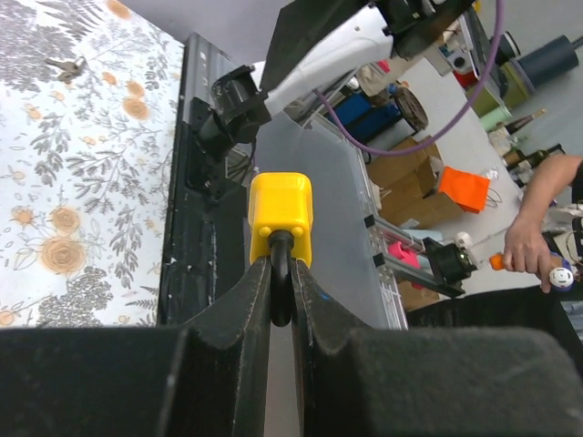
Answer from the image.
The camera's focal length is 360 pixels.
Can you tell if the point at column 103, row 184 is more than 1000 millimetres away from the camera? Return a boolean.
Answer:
false
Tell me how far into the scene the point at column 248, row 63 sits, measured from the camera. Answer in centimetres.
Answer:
80.3 centimetres
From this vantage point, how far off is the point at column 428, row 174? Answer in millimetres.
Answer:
2100 millimetres
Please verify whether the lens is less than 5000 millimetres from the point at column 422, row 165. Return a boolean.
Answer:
true
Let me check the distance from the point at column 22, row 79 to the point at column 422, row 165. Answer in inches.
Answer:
83.0 inches
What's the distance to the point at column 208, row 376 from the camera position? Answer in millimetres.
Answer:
45 millimetres
